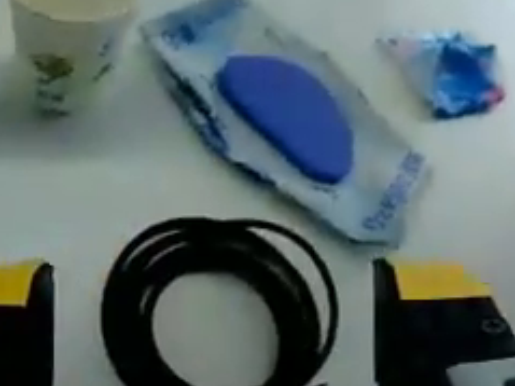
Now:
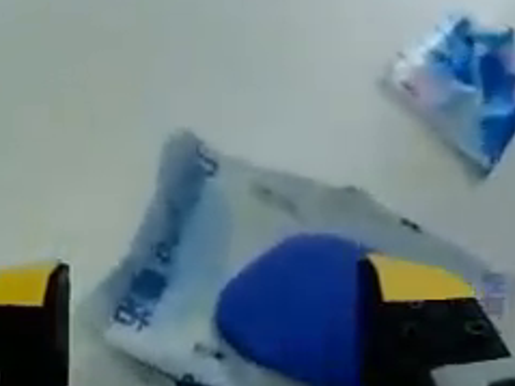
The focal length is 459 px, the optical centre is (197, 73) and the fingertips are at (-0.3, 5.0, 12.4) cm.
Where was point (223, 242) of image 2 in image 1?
[235, 37]
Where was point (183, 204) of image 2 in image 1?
[220, 10]
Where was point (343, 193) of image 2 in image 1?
[321, 54]
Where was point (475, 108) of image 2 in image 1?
[435, 60]
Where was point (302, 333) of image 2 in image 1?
[266, 102]
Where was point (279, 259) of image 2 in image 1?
[265, 64]
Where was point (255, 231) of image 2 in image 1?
[255, 44]
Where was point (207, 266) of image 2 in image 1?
[224, 44]
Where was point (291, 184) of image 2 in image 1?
[289, 36]
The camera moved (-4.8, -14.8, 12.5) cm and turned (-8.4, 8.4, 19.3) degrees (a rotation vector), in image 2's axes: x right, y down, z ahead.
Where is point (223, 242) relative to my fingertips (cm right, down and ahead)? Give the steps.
Same point in image 1: (235, 37)
Lens distortion: small
With the camera's turn undone = (235, 37) rotated by (8.4, -8.4, -19.3) degrees = (143, -30)
Disparity in y = -30 - 242 = -272 px
Pixels from centre = -30 - 73 = -103 px
Depth = (focal length * move down - pixels from centre * move ahead) / disparity = (459 * (-14.8) - (-103) * 12.5) / (-272) = (-6793.2 - (-1287.5)) / (-272) = -5505.7 / (-272) = 20.2 cm
Right of the camera ~ 1.2 cm
Down from the camera ~ 7.8 cm
Offset = (right, down, depth) - fingertips = (1.2, 7.8, 20.2) - (-0.3, 5.0, 12.4) = (1.5, 2.8, 7.8) cm
Between the fingers? no
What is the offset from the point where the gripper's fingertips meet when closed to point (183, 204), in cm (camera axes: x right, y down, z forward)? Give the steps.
Same point in image 1: (220, 10)
Lens distortion: small
With the camera's turn undone = (220, 10) rotated by (8.4, -8.4, -19.3) degrees = (119, -53)
Disparity in y = -53 - 204 = -257 px
Pixels from centre = -53 - 73 = -126 px
Depth = (focal length * move down - pixels from centre * move ahead) / disparity = (459 * (-14.8) - (-126) * 12.5) / (-257) = (-6793.2 - (-1575)) / (-257) = -5218.2 / (-257) = 20.3 cm
Right of the camera = (x - centre x) * depth / focal length = (183 - 197) * 20.3 / 459 = -0.6 cm
Down from the camera = (y - centre y) * depth / focal length = (204 - 73) * 20.3 / 459 = 5.8 cm
Offset = (right, down, depth) - fingertips = (-0.6, 5.8, 20.3) - (-0.3, 5.0, 12.4) = (-0.3, 0.8, 7.9) cm
Between the fingers? no
